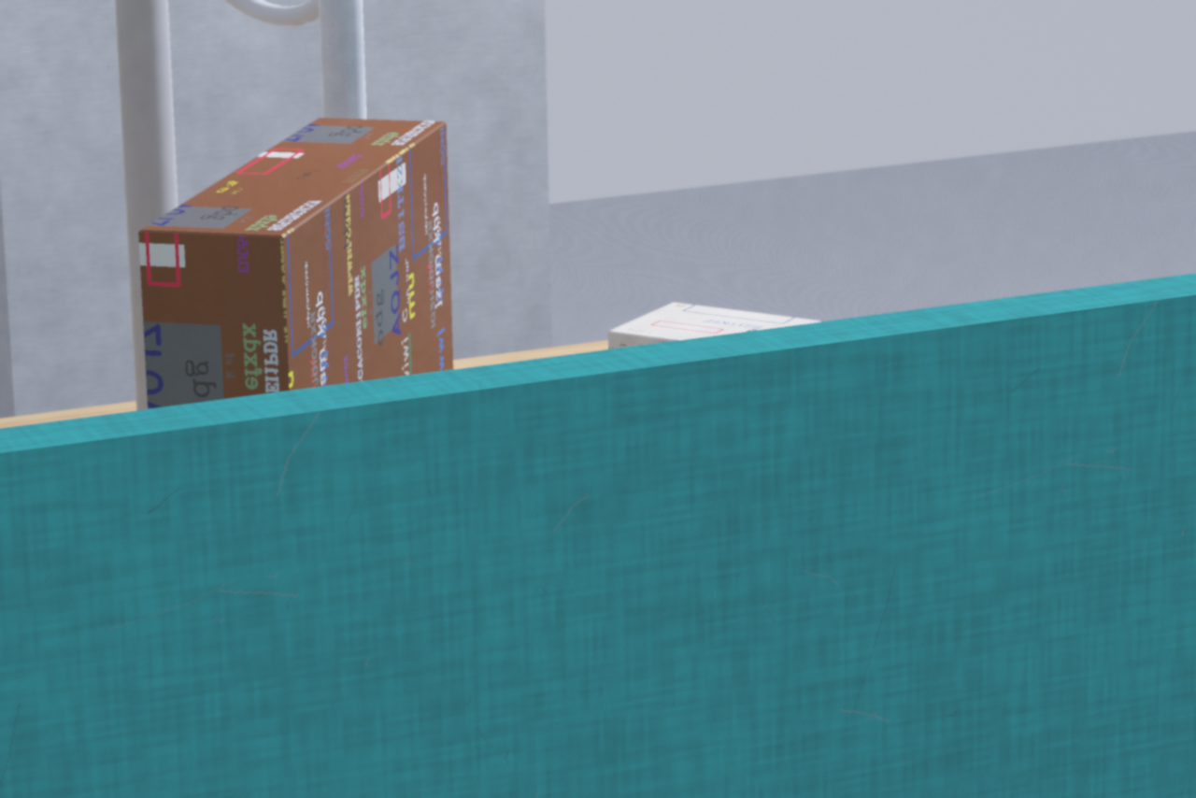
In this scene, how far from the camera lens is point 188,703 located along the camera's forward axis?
882 mm

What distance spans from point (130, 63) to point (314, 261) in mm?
556

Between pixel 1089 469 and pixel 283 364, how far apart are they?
525 millimetres

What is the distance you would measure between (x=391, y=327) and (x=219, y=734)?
2.227ft

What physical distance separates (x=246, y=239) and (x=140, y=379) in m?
0.620

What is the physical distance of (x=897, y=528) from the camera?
3.112 ft

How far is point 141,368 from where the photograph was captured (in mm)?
2025

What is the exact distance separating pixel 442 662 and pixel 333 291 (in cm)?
58.6

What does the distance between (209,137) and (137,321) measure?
1.919 meters

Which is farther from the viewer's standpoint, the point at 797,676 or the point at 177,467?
the point at 797,676

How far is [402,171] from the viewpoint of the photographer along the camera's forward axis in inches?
61.47

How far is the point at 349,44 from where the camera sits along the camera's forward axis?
1.736m

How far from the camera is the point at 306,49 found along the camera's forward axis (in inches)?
155.00

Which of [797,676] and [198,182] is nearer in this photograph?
[797,676]

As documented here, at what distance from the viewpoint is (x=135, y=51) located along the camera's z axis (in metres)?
1.976

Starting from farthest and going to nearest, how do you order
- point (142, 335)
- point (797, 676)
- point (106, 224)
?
point (106, 224)
point (142, 335)
point (797, 676)

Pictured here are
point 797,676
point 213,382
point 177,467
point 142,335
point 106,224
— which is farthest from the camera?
point 106,224

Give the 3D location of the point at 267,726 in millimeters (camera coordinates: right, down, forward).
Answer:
(-78, 77, 891)

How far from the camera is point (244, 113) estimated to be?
154.59 inches

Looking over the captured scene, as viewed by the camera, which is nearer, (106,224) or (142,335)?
(142,335)

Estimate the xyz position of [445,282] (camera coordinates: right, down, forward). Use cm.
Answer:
(-6.6, -5.0, 163.1)

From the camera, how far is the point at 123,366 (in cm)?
394.0

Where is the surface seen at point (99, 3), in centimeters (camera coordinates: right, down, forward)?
(-50.7, -40.2, 383.5)
